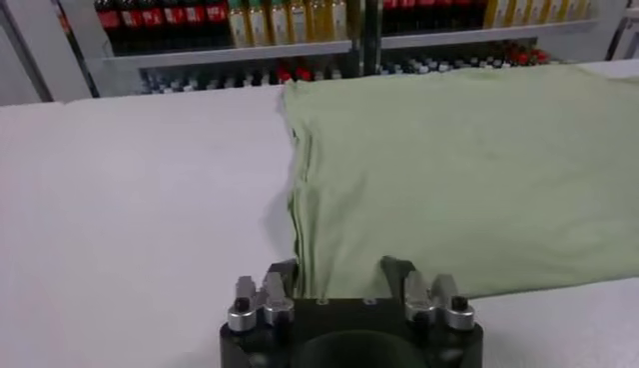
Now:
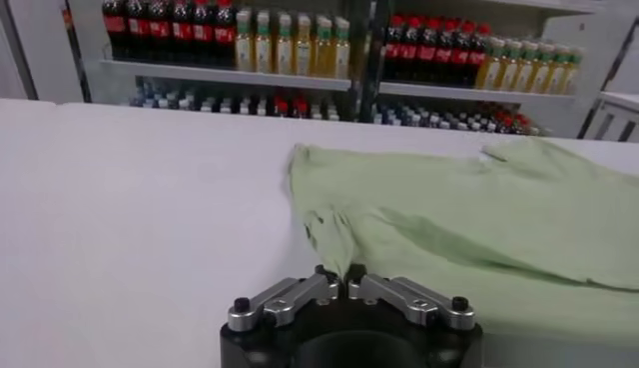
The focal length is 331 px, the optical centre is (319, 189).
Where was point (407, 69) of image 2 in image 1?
[409, 19]
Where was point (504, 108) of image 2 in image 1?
[519, 45]
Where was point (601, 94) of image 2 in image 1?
[627, 12]
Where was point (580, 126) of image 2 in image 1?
[606, 51]
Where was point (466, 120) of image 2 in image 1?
[478, 64]
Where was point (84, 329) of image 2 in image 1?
[111, 296]
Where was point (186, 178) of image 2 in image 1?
[191, 155]
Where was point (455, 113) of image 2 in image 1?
[466, 59]
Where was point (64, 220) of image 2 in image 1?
[83, 207]
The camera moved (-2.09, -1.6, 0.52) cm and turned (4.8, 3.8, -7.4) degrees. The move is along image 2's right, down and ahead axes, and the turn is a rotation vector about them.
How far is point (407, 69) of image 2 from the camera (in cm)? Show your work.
Match in image 1: (409, 19)
Lens distortion: small
Without the rotation = (409, 19) rotated by (-4.8, -3.8, 7.4) degrees = (401, 66)
Shift in x = 401 − 407 = -6 px, too small to triangulate
Estimated depth ≈ 129.5 cm
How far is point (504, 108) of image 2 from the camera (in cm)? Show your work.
Match in image 1: (519, 45)
Lens distortion: small
Without the rotation = (519, 45) rotated by (-4.8, -3.8, 7.4) degrees = (499, 105)
Shift in x = 499 − 504 = -5 px, too small to triangulate
Estimated depth ≈ 156.6 cm
